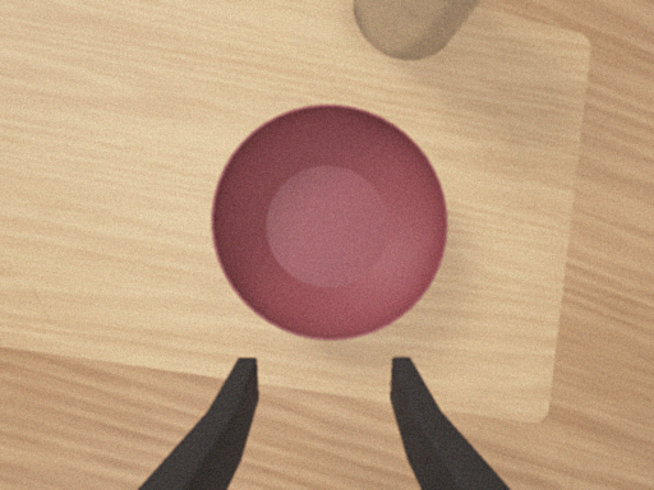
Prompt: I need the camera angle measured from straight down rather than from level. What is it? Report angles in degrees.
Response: 6

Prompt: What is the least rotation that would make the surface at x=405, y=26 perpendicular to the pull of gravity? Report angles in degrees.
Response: 87

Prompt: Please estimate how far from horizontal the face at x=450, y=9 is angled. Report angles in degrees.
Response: 87

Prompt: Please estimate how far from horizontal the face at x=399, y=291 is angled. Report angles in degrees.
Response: 50

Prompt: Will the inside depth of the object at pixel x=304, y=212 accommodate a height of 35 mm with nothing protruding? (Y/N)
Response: N

